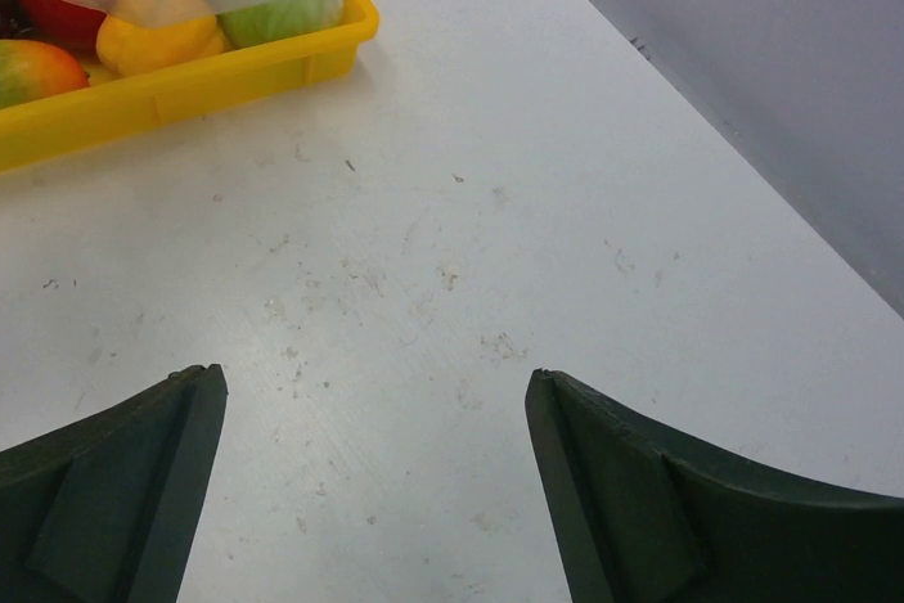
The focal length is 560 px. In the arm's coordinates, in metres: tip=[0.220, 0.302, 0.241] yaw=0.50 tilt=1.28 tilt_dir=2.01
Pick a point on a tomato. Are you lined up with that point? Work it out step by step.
Tomato: at (73, 26)
Going straight down, the gripper lands at: (314, 475)
Gap right in the picture ≈ -0.194 m
Gap up in the picture ≈ 0.308 m
Picture right, in the arm's axes = (cos(yaw), sin(yaw)) = (cos(0.50), sin(0.50)) = (0.878, 0.479)
Picture up, in the arm's axes = (-sin(yaw), cos(yaw)) = (-0.479, 0.878)
Move = gap right * picture right + gap up * picture up = -0.194 * (0.878, 0.479) + 0.308 * (-0.479, 0.878) = (-0.318, 0.177) m
New position = tip + move = (0.220, 0.302) + (-0.318, 0.177) = (-0.098, 0.479) m
Distance to move = sqrt((-0.318)^2 + 0.177^2) = 0.364 m
Lined up (within 0.02 m)? 0.364 >= 0.02, so no
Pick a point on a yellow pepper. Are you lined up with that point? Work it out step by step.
Yellow pepper: at (138, 50)
Going straight down, the gripper lands at: (314, 475)
Gap right in the picture ≈ -0.142 m
Gap up in the picture ≈ 0.280 m
Picture right, in the arm's axes = (cos(yaw), sin(yaw)) = (cos(0.50), sin(0.50)) = (0.878, 0.479)
Picture up, in the arm's axes = (-sin(yaw), cos(yaw)) = (-0.479, 0.878)
Move = gap right * picture right + gap up * picture up = -0.142 * (0.878, 0.479) + 0.280 * (-0.479, 0.878) = (-0.259, 0.178) m
New position = tip + move = (0.220, 0.302) + (-0.259, 0.178) = (-0.039, 0.480) m
Distance to move = sqrt((-0.259)^2 + 0.178^2) = 0.314 m
Lined up (within 0.02 m)? 0.314 >= 0.02, so no
